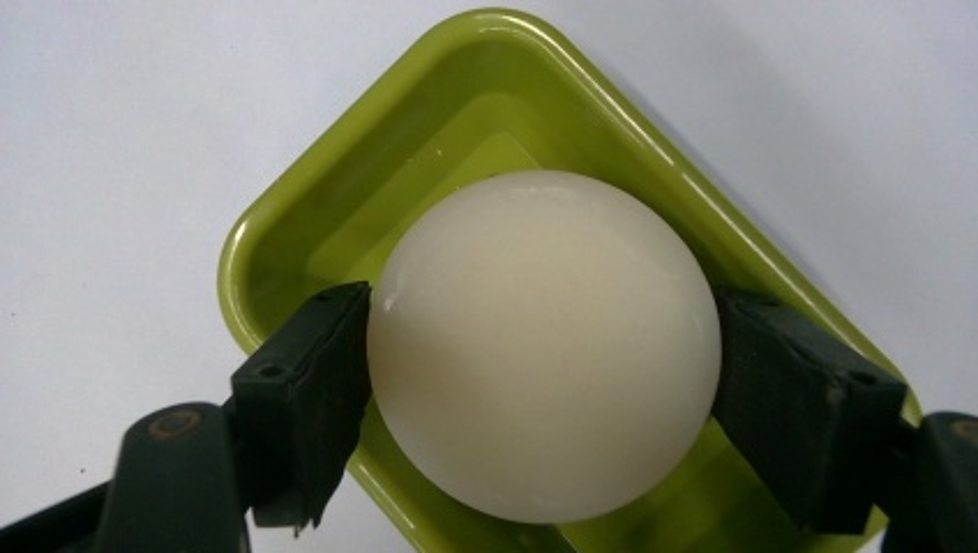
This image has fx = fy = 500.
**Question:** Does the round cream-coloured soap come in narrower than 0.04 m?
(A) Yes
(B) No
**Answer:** B

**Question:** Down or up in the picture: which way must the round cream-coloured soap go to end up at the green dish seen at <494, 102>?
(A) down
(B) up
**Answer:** B

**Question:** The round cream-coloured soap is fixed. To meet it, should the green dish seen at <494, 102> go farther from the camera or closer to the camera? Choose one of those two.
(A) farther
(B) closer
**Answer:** B

